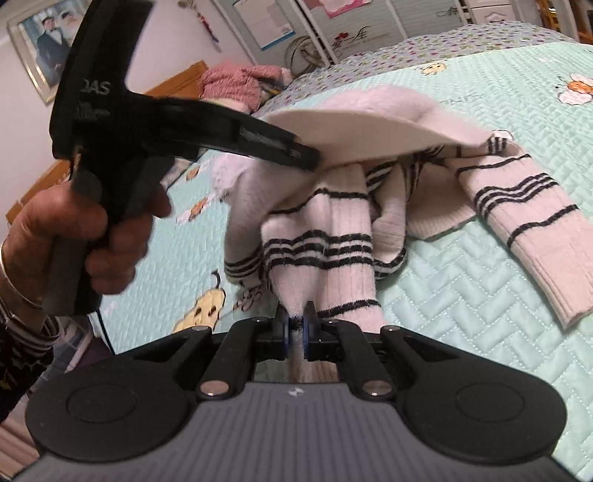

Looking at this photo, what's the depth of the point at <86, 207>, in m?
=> 0.104
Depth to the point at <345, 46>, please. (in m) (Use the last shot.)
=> 1.940
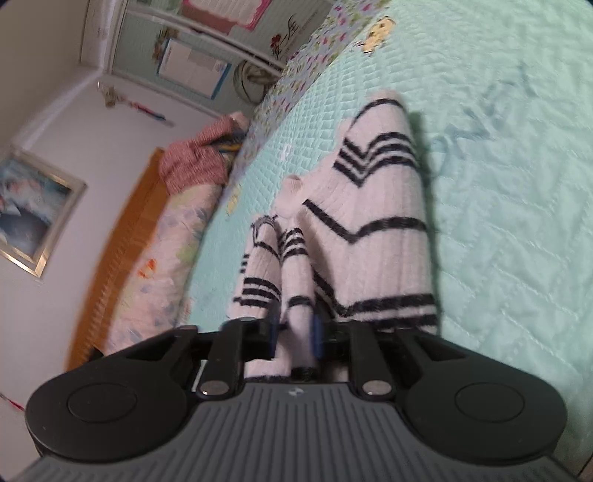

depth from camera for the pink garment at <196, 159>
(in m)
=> 1.189
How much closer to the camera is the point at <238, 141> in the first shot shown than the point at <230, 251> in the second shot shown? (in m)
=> 0.371
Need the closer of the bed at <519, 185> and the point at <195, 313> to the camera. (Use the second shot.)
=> bed at <519, 185>
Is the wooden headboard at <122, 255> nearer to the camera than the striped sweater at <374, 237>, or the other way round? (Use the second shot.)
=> striped sweater
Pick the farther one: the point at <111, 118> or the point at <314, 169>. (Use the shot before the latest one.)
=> point at <314, 169>
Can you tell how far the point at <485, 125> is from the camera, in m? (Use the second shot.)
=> 0.103
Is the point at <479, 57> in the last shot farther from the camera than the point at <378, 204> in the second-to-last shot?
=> no
